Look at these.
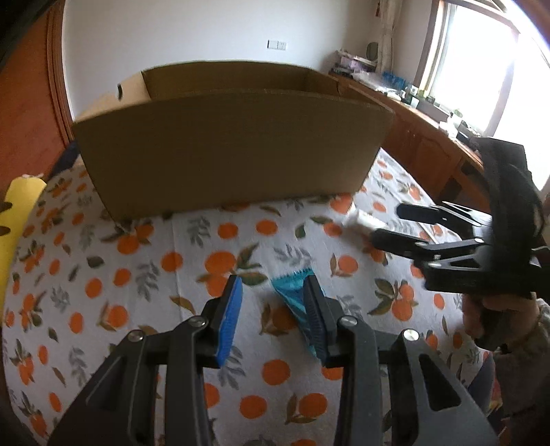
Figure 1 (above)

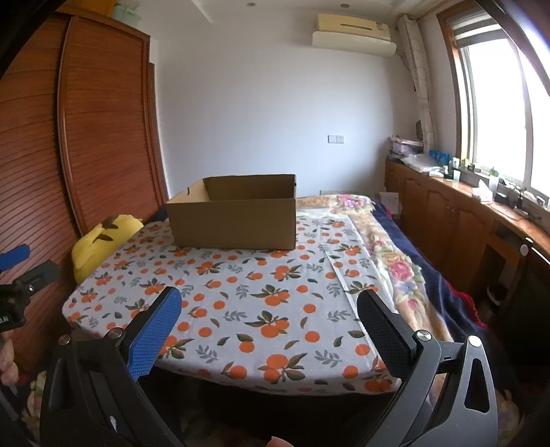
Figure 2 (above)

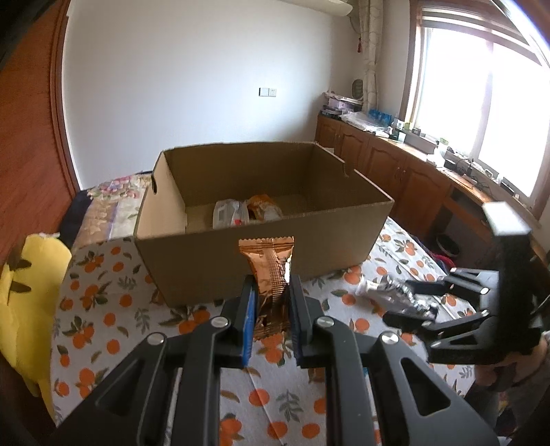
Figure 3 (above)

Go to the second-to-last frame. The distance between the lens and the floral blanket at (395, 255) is 82 centimetres.
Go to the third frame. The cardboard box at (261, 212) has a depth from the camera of 37 centimetres.
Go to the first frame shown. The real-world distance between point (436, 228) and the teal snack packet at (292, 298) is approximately 25 centimetres.
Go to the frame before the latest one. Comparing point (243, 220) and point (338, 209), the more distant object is point (338, 209).
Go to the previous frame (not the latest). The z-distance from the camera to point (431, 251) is 128 centimetres.
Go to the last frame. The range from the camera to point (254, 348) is 21 centimetres.
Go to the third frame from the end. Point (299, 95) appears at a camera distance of 14 centimetres.
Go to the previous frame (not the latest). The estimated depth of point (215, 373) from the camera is 22 centimetres.
